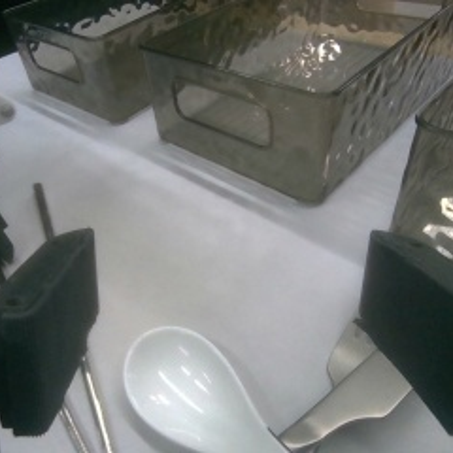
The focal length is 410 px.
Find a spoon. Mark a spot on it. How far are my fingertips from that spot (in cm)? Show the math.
Where the fingertips would meet: pixel (224, 250), depth: about 11.2 cm
Spoon: pixel (185, 391), depth: about 18.4 cm
Forward = object depth - fingertip depth = 18.4 - 11.2 = 7.2 cm
Right of the fingertips: about -1.2 cm
Down from the fingertips: about 6.8 cm
Straight-line distance = sqrt(forward^2 + right^2 + down^2) = sqrt(7.2^2 + (-1.2)^2 + 6.8^2) = 10.0 cm
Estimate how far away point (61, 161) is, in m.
0.335
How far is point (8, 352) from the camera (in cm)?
6.5
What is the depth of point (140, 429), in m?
0.175
